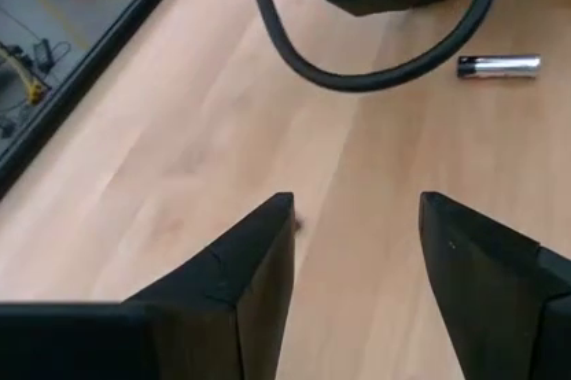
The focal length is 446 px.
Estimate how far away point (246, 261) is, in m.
0.070
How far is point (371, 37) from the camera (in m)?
0.352
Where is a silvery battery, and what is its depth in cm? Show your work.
Position in the image: (500, 64)
Opposite edges: (456, 67), (541, 66)
Size in the image = √((541 - 456)² + (67 - 66)²) = 85 px
Actual size ≈ 5.0 cm
Distance = focal length × actual size / size in the image = 446 × 5.0 / 85 = 26.2 cm
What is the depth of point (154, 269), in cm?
28.1
